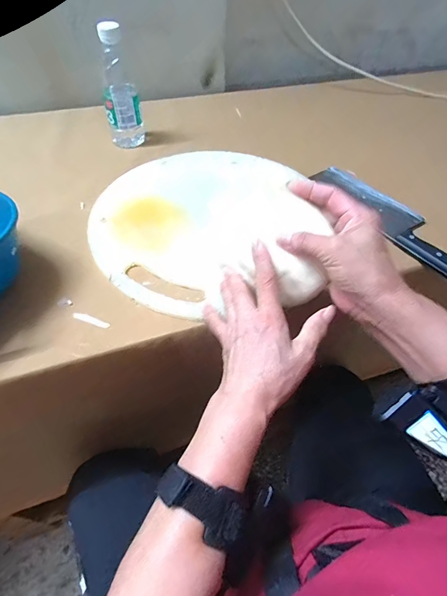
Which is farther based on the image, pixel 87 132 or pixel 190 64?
pixel 190 64

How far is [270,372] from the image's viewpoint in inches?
10.76

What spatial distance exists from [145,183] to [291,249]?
1.063 ft

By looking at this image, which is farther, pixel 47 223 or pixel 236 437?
pixel 47 223

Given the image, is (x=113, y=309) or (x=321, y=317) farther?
(x=113, y=309)

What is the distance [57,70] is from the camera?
0.659 meters

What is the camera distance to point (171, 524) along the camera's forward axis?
0.223 meters

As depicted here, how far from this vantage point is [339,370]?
643 mm

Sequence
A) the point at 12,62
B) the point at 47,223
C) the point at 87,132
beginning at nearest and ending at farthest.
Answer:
the point at 47,223, the point at 87,132, the point at 12,62

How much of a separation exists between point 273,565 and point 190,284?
0.284 metres

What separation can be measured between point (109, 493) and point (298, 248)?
422mm

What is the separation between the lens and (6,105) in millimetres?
773

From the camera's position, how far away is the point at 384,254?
27.8 cm

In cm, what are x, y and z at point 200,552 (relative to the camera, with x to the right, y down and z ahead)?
(-1.4, 16.3, 21.6)

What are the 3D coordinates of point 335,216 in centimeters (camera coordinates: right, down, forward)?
(10.2, -7.5, 31.0)

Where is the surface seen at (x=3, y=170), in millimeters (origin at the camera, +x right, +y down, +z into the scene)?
(-384, -223, 591)

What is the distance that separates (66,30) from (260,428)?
29.98 inches

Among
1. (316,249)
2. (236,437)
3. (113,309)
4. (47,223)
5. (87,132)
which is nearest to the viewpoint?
(236,437)

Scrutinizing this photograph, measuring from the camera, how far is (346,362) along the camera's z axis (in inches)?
25.25

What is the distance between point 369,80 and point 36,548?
139.2 cm

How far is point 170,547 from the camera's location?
214 millimetres

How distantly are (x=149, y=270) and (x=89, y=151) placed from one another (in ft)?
1.109

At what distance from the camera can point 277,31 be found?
760 millimetres
